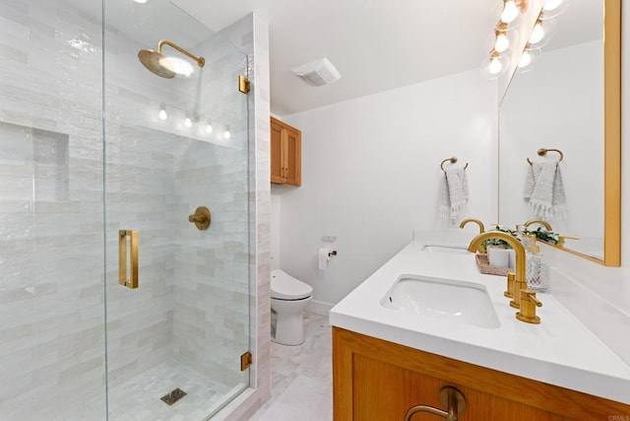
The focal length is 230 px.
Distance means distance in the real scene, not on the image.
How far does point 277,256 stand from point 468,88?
8.33 ft

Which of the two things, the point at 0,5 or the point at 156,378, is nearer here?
the point at 0,5

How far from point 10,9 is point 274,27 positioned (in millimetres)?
1277

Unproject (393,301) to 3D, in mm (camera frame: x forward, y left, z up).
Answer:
(916, -307, -355)

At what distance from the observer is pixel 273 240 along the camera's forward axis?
280 centimetres

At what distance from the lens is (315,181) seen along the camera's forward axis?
268cm

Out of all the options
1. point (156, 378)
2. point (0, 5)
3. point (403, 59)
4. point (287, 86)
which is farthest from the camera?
point (287, 86)

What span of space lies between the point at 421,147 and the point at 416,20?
99 cm

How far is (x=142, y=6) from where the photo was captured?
1251 millimetres

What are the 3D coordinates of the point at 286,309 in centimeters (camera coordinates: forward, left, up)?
(196, 24, -83)

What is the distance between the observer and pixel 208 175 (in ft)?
4.90

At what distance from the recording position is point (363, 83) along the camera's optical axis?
217 centimetres

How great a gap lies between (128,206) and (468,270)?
1.91m

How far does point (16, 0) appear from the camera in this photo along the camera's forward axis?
1132 mm

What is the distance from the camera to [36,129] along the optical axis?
1201 millimetres

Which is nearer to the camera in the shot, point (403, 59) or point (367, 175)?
point (403, 59)

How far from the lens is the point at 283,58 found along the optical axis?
71.3 inches

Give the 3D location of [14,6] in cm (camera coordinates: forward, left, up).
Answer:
(113, 145, 98)

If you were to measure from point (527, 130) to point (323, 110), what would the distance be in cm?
191

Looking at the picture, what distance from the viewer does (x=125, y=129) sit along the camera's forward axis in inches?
53.3

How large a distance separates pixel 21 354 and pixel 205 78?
1.73m

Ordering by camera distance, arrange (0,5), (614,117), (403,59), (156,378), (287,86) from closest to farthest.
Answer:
1. (614,117)
2. (0,5)
3. (156,378)
4. (403,59)
5. (287,86)
